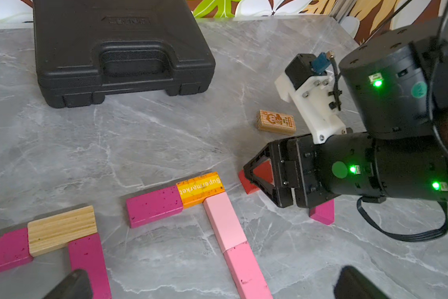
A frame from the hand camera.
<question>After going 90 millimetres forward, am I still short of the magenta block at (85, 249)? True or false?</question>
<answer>true</answer>
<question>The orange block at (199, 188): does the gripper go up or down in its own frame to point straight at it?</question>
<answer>down</answer>
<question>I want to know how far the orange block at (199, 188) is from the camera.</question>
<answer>approximately 330 millimetres</answer>
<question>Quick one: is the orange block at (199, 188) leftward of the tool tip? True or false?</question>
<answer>true</answer>
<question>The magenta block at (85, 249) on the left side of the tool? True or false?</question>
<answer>true</answer>
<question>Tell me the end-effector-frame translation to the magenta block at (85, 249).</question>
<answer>124 millimetres left / 125 millimetres down / 123 millimetres forward</answer>
